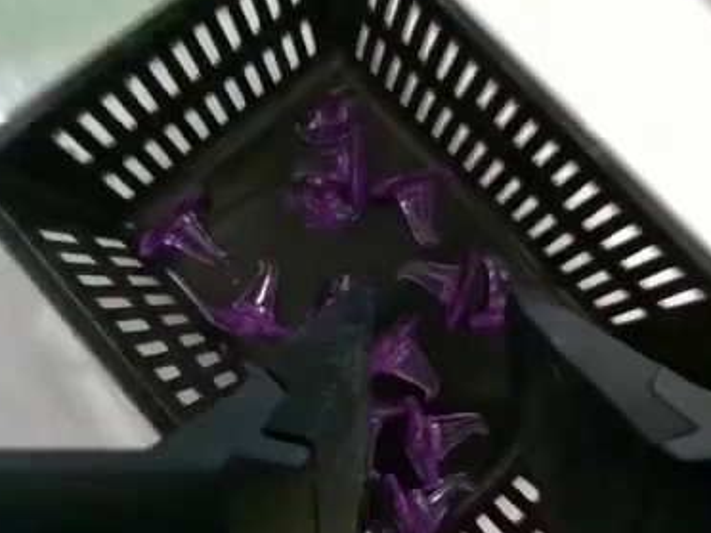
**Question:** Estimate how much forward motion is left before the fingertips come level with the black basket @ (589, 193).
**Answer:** 0.048 m

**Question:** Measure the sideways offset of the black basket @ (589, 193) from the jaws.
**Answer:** 0.037 m right

